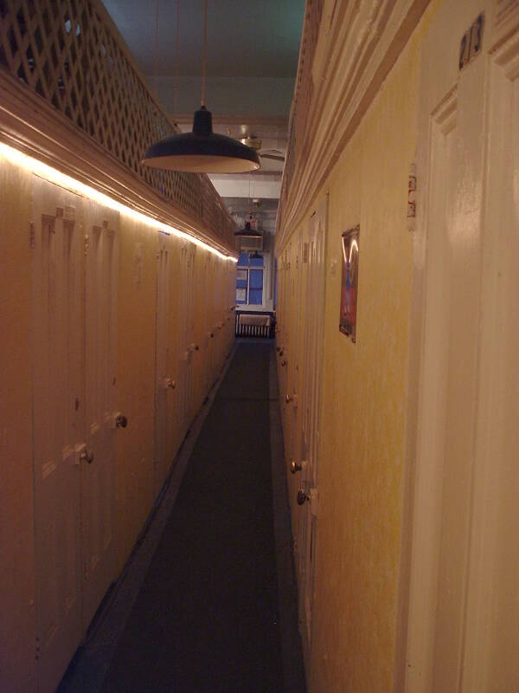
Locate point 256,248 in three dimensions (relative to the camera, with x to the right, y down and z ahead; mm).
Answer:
(-108, -3493, 22125)

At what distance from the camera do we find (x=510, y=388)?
0.68m

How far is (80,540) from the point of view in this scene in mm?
3238

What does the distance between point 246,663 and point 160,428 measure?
8.92ft

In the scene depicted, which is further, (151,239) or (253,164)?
(151,239)

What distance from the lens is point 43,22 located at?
229cm

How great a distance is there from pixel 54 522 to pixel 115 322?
135 cm

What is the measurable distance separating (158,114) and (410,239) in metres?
3.93

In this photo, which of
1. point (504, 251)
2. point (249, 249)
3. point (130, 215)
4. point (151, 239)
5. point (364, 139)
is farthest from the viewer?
point (249, 249)

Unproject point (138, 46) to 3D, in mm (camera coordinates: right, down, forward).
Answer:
(-1224, -3040, 6309)

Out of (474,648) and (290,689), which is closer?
(474,648)

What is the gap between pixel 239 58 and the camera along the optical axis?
21.2 ft

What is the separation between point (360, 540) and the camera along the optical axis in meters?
1.65

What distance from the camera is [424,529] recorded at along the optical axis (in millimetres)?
1000

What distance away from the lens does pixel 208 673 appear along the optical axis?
3.27 metres

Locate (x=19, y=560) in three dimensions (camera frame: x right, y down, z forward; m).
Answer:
(-0.90, 0.80, 2.32)

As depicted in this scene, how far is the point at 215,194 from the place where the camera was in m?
10.1

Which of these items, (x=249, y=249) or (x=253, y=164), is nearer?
(x=253, y=164)

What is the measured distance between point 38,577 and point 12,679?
15.6 inches

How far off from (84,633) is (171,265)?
3.59 m

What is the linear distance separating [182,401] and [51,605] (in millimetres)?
4552

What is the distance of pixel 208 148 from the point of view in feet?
8.75

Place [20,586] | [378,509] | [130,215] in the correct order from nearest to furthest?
[378,509], [20,586], [130,215]
